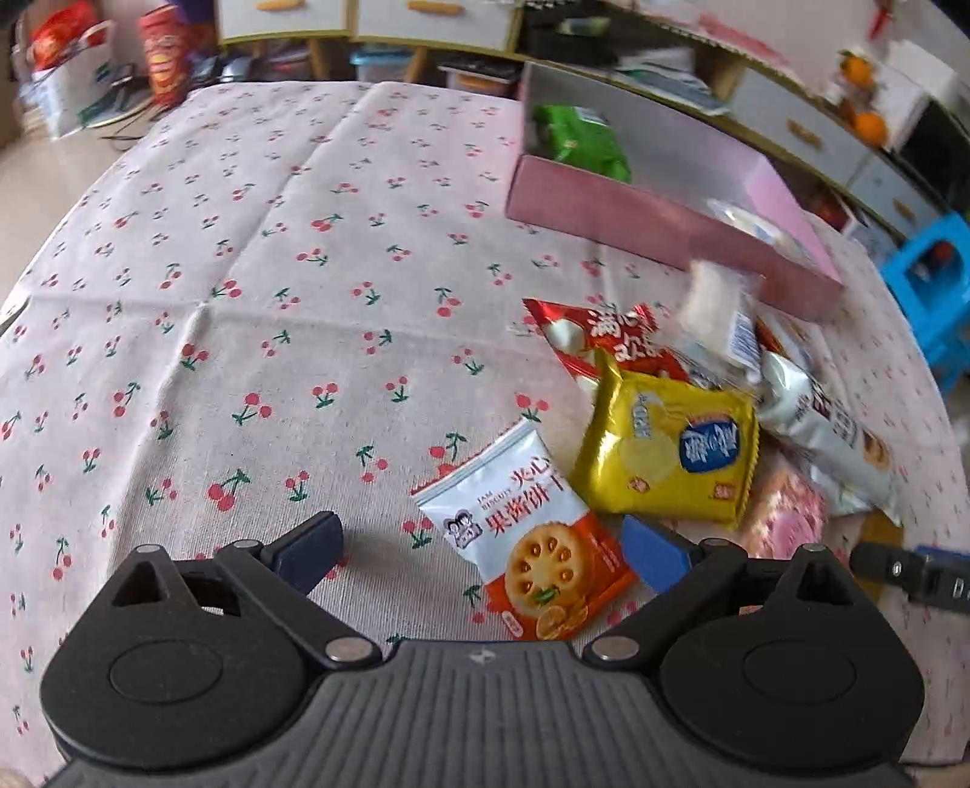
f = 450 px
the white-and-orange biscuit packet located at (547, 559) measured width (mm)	41
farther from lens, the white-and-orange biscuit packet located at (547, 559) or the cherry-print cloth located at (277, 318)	cherry-print cloth
